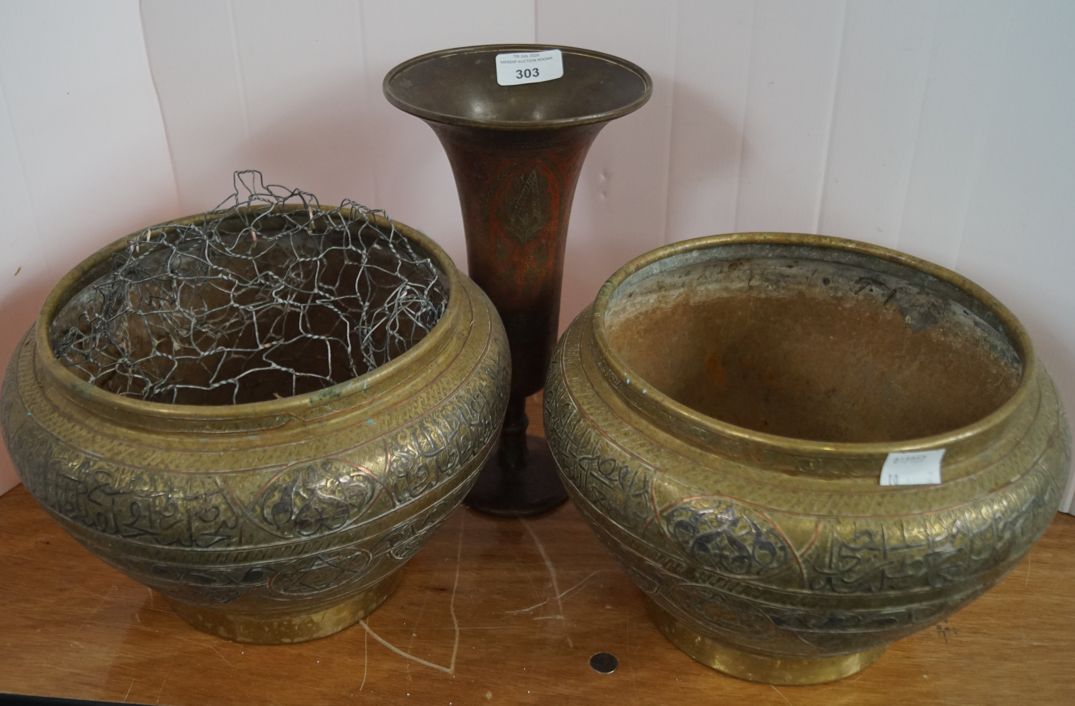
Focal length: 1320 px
Question: Please estimate the real-world length of the vase foot at (756, 662), taking its longest visible dimension. Report lengths in m.
Answer: Approximately 0.138 m

Question: Which is larger in absolute terms, the wire mesh ball or the flared copper vase?
Answer: The flared copper vase

